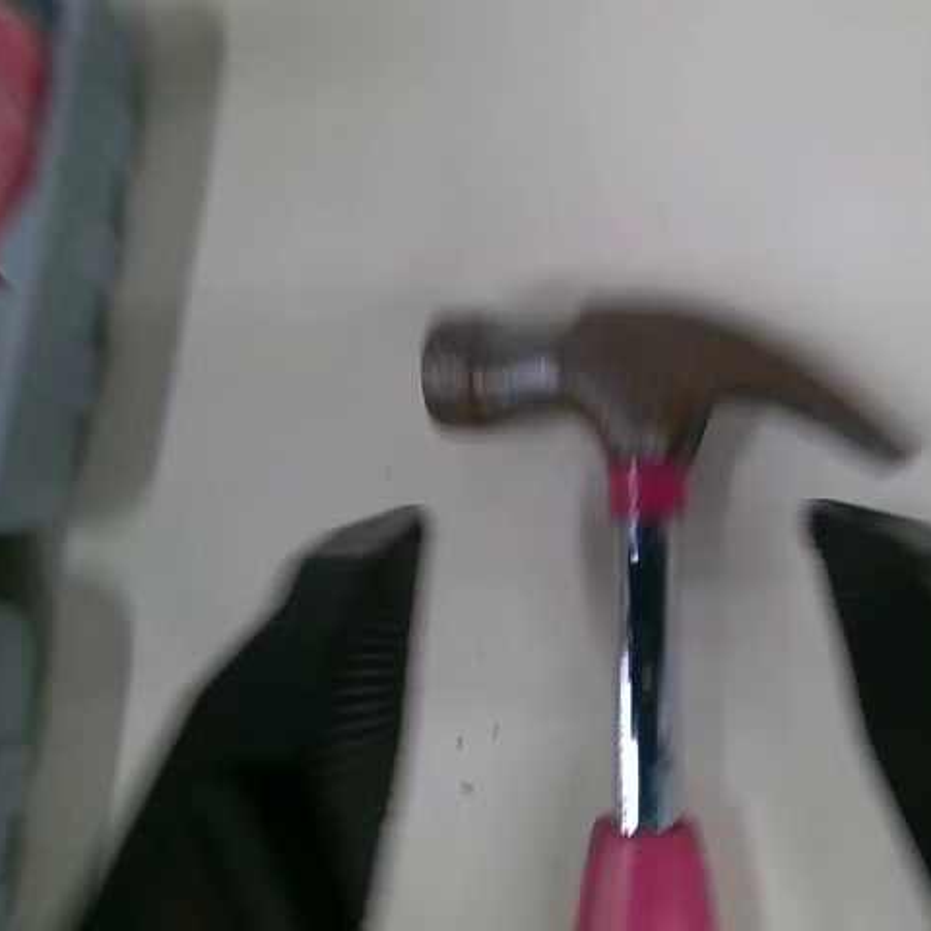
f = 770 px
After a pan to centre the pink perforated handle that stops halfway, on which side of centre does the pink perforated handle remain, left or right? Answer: Right
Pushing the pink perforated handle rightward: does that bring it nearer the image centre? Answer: No
